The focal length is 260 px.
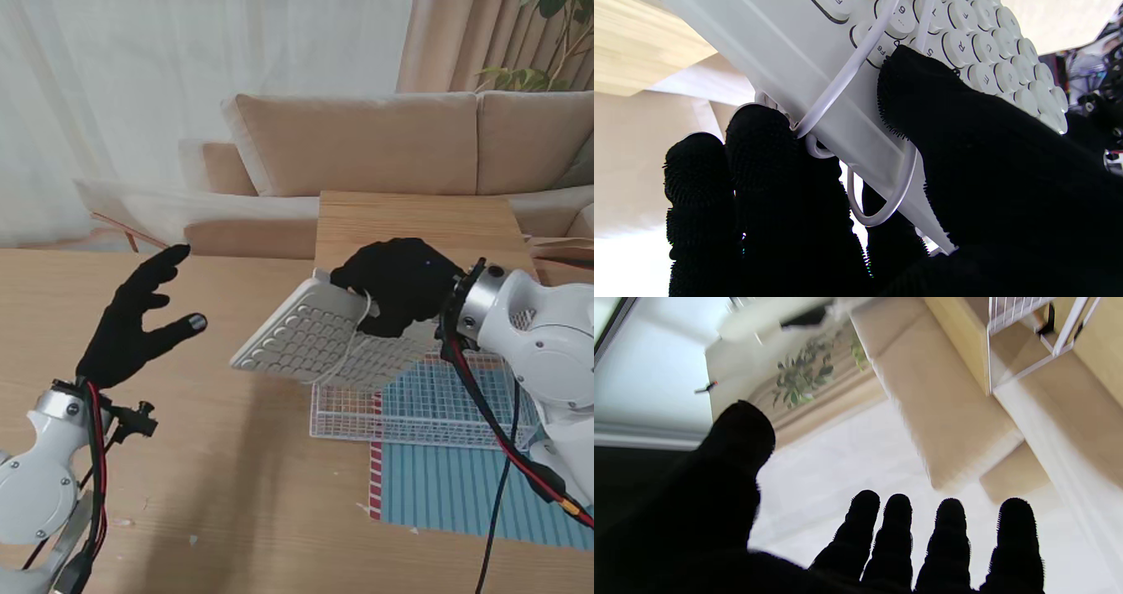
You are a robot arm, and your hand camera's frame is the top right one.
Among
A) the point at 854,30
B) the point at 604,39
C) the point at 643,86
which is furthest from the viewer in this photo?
the point at 643,86

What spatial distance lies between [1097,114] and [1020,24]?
0.44 metres

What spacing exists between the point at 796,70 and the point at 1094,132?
0.31m

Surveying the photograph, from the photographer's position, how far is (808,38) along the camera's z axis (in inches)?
3.58

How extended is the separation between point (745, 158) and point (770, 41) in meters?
0.04

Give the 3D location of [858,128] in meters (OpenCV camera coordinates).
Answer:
(0.000, -0.008, 0.097)

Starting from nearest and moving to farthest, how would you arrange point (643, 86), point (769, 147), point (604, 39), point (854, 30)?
point (769, 147), point (854, 30), point (604, 39), point (643, 86)

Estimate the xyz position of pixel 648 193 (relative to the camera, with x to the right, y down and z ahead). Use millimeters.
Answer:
(-301, 64, 357)

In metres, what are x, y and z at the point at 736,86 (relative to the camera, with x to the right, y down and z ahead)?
(-0.258, -0.130, 0.534)

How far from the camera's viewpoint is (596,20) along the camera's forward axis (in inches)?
7.36

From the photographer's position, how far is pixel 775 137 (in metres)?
0.08

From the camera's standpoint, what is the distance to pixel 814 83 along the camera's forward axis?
0.296 feet

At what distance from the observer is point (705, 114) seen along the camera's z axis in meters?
0.46

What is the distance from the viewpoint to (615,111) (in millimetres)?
337

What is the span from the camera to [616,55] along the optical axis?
0.798ft

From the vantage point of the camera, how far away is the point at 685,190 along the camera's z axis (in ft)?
0.28

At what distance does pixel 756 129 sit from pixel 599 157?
38.0 cm

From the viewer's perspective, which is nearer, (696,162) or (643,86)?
(696,162)

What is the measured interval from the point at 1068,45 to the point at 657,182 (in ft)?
3.39

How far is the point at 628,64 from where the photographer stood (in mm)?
263

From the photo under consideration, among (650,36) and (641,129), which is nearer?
(650,36)

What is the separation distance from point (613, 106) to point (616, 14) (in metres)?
0.22
